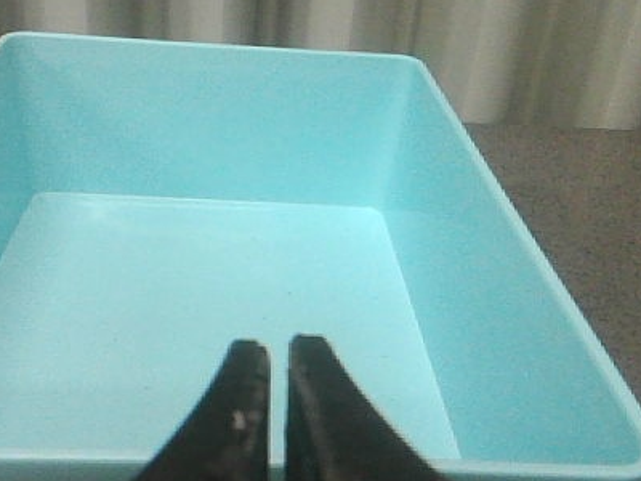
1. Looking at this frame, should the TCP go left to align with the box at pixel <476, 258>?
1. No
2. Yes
1
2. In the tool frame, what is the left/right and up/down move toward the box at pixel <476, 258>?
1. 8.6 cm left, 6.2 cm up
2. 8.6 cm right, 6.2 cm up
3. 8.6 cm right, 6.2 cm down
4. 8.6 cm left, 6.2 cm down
3
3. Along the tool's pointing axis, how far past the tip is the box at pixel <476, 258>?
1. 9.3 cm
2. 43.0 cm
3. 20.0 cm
3
